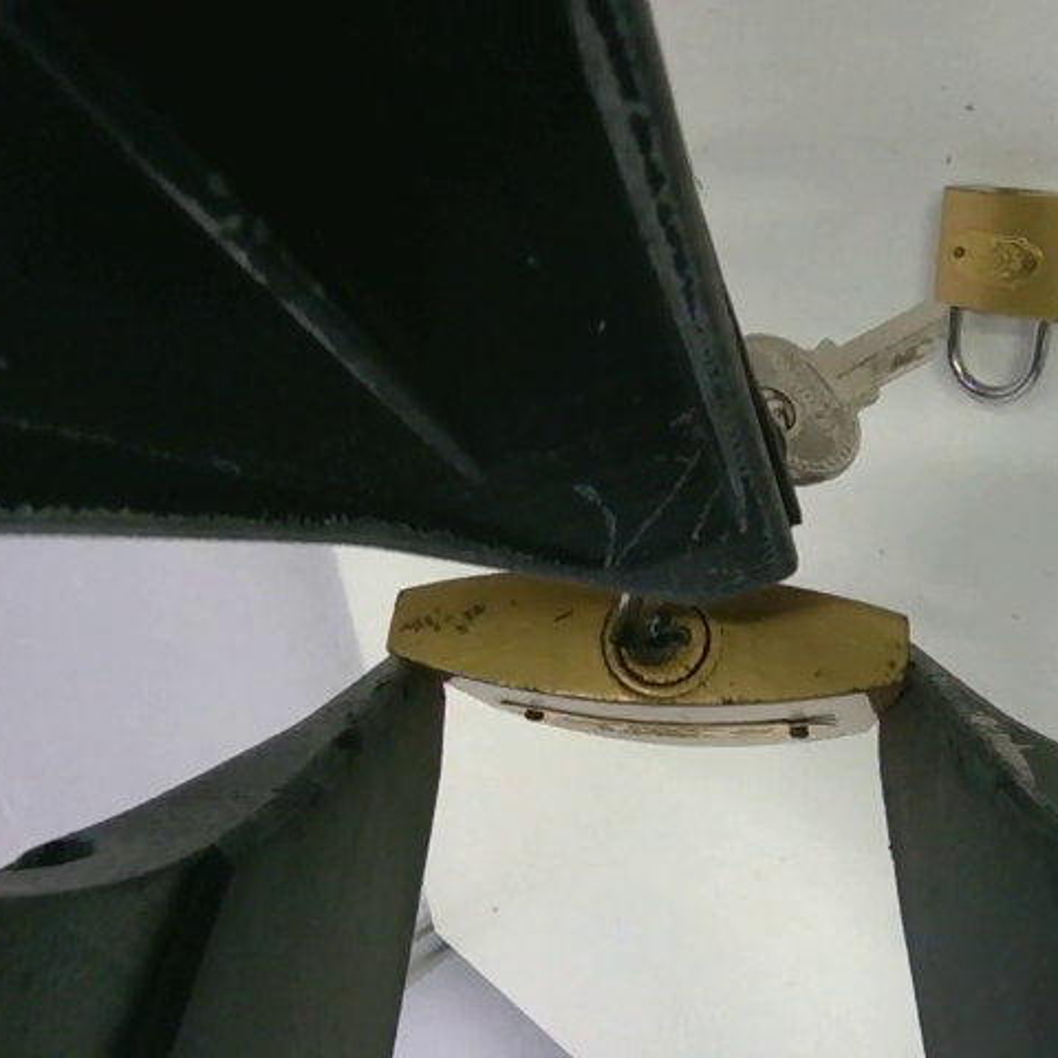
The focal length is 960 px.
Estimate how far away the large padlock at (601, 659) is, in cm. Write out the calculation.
True size ≈ 6.8 cm
Edges: (390, 651), (905, 672)
Size in the image = √((905 - 390)² + (672 - 651)²) = 515 px
Distance from the camera = focal length · true size / size in the image = 960 · 6.8 / 515 = 12.7 cm
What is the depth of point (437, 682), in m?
0.131
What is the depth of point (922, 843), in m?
0.116
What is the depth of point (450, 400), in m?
0.074
